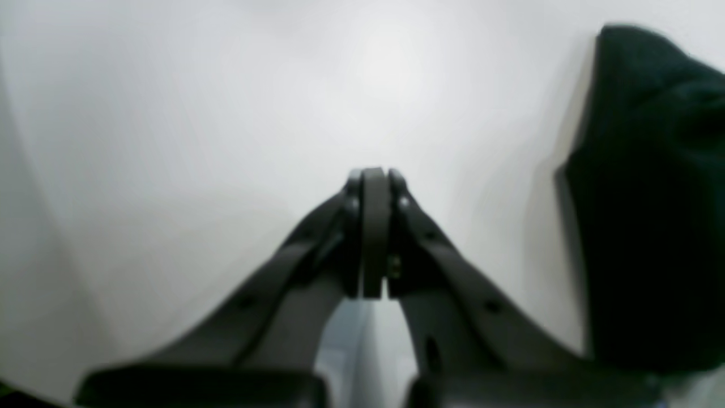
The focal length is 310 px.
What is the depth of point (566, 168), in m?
0.148
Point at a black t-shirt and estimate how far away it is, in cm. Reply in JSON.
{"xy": [651, 198], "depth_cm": 12.2}
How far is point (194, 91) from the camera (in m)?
0.134
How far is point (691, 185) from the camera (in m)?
0.111
